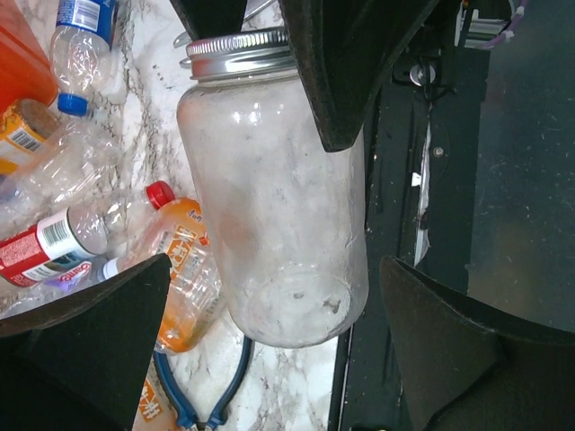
Operator: Which direction, right or left, gets the pliers at 184,406 over to the orange bottle at 27,78?
Robot: left
Operator: If the robot picked up the pliers at 184,406 and carried it over to the orange bottle at 27,78, would it move up or down in the image?
Robot: up
